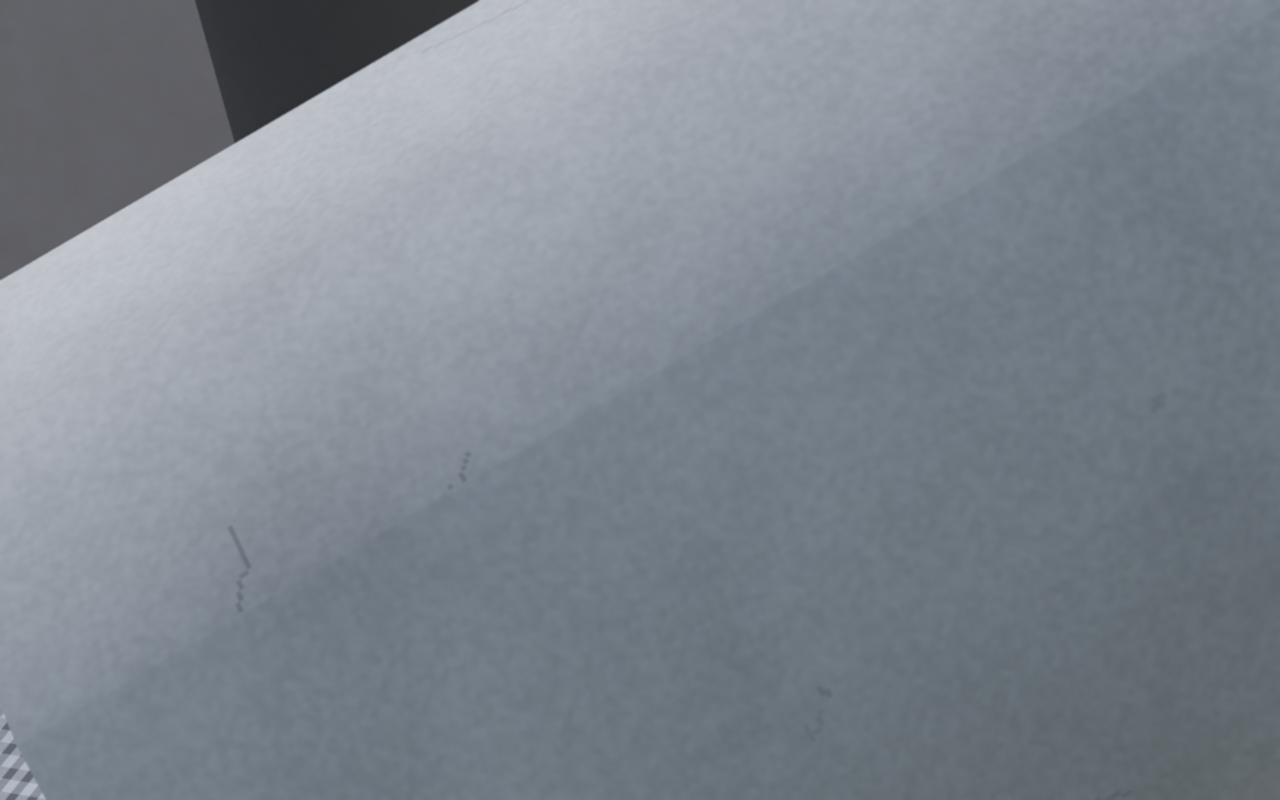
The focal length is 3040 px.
1. Depth of the surface at [237, 80] from the viewer?
~10.9 inches
2. Depth of the surface at [598, 104] from the viewer?
~8.4 inches
3. Depth of the surface at [714, 778] from the viewer?
~7.8 inches
4. Depth of the surface at [402, 19] from the viewer?
~9.8 inches
5. Depth of the surface at [850, 56] from the viewer?
~8.2 inches
